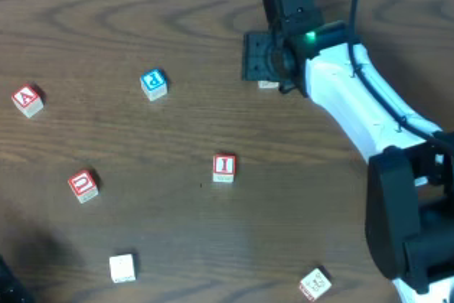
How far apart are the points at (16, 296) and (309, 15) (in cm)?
46.7
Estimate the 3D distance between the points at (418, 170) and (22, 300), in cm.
45.2
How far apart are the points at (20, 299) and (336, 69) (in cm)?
42.9
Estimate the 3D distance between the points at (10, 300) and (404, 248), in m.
0.433
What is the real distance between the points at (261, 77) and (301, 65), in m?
0.181
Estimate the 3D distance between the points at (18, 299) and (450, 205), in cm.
47.2
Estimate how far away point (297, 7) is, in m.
0.767
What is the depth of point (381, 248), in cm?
61.9
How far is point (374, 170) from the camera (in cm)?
57.8
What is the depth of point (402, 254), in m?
0.584
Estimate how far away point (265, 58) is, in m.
0.890
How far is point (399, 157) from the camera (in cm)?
57.0
